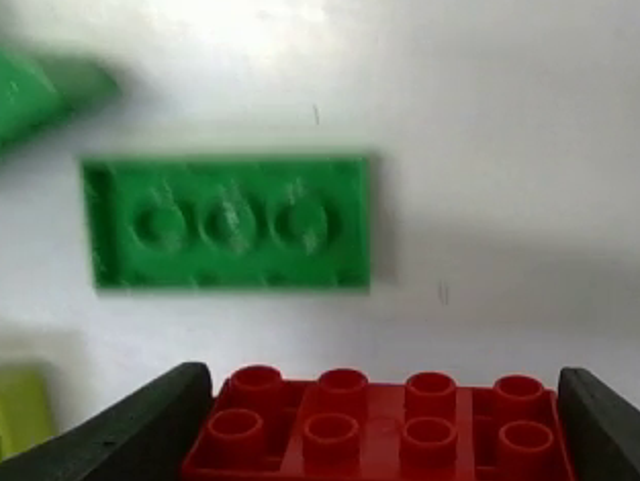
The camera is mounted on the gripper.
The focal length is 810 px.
At what distance from the camera does the spot at (158, 406) appear? (in millimeters) Use a full sentence.
=> Relative to the camera, the spot at (158, 406) sits at a depth of 123 millimetres.
At what distance from the camera does the spot at (219, 187) appear? (in millimeters) Use a full sentence.
=> Relative to the camera, the spot at (219, 187) sits at a depth of 187 millimetres.
At what distance from the camera does the spot at (491, 273) appear? (in millimeters) Use a full sentence.
=> Relative to the camera, the spot at (491, 273) sits at a depth of 190 millimetres.
At what distance from the camera does the spot at (334, 412) appear? (in millimeters) Use a full sentence.
=> Relative to the camera, the spot at (334, 412) sits at a depth of 138 millimetres.
At what distance from the camera does the spot at (60, 301) appear? (in millimeters) Use a full sentence.
=> Relative to the camera, the spot at (60, 301) sits at a depth of 206 millimetres.
At what distance from the camera does the spot at (309, 48) appear? (in millimeters) Use a full sentence.
=> Relative to the camera, the spot at (309, 48) sits at a depth of 184 millimetres.
